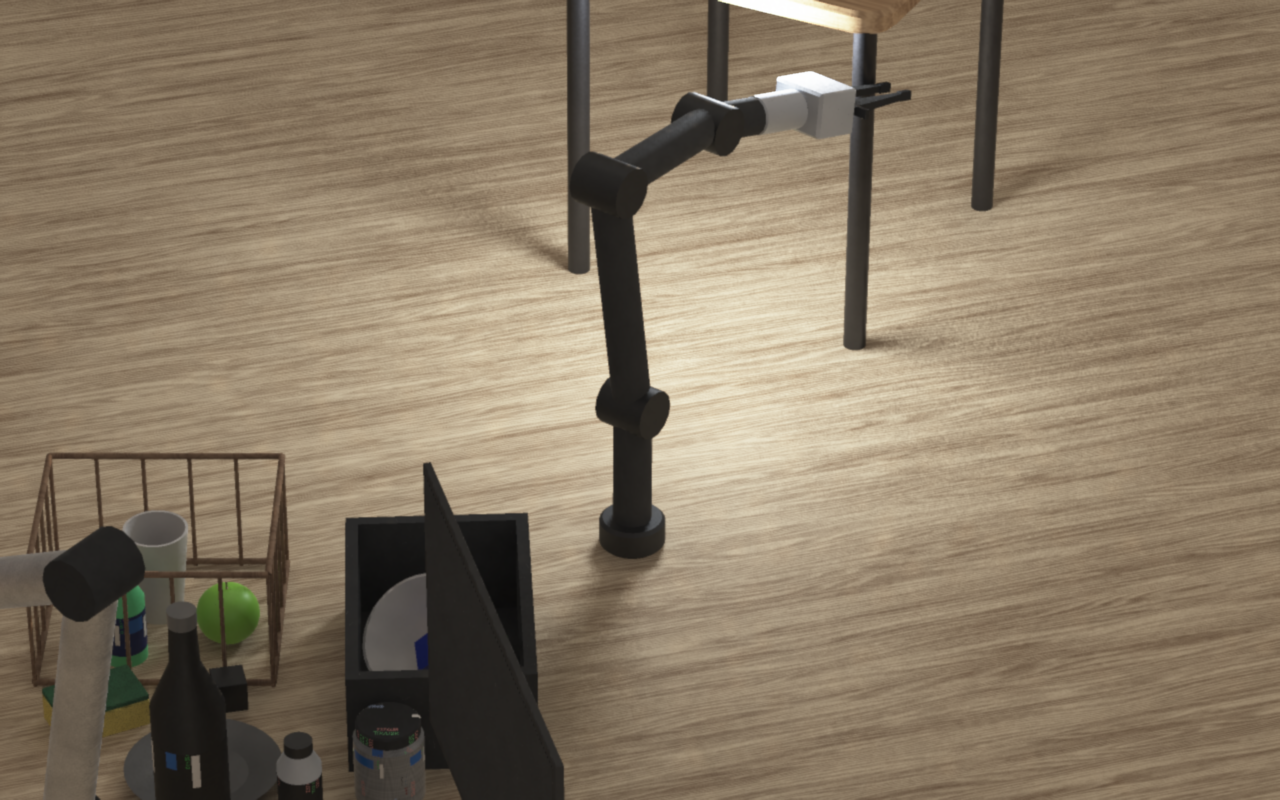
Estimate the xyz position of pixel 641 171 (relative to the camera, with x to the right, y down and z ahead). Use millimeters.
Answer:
(2, -243, 4705)

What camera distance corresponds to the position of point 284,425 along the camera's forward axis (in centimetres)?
521.3

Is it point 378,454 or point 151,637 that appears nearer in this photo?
point 151,637

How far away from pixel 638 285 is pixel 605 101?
112.1 cm

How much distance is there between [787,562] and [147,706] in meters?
0.757

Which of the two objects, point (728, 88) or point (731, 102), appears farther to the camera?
point (728, 88)

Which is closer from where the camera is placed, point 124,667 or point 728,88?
point 124,667

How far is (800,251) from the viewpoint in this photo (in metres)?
5.557

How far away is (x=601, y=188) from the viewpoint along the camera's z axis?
4691mm

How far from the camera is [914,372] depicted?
5.318 m

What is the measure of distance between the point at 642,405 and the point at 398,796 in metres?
0.565

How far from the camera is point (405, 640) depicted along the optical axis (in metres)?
4.780

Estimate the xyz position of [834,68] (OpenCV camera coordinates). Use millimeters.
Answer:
(262, -447, 5966)

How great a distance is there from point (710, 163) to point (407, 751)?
4.627 feet

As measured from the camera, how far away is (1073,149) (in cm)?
578.1

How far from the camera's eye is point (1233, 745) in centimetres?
469.4

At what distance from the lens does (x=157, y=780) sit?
4.464 metres
